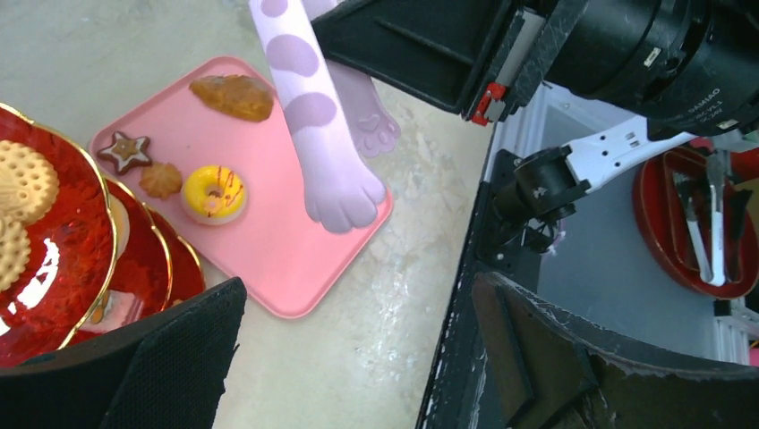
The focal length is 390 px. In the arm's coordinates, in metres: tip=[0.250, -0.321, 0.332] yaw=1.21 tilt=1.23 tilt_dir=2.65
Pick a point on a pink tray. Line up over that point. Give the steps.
Pink tray: pixel (272, 249)
Where the gripper would land: (280, 339)
Gap right in the picture ≈ -0.020 m
Gap up in the picture ≈ 0.100 m
Picture right, in the arm's axes = (cos(yaw), sin(yaw)) = (cos(1.21), sin(1.21)) = (0.353, 0.936)
Picture up, in the arm's axes = (-sin(yaw), cos(yaw)) = (-0.936, 0.353)
Move = gap right × picture right + gap up × picture up = -0.020 × (0.353, 0.936) + 0.100 × (-0.936, 0.353) = (-0.101, 0.017) m
New position = tip + move = (0.250, -0.321) + (-0.101, 0.017) = (0.149, -0.304) m
Length of the move = √((-0.101)² + 0.017²) = 0.102 m
Already lined up (within 0.02 m)? 0.102 ≥ 0.02, so no
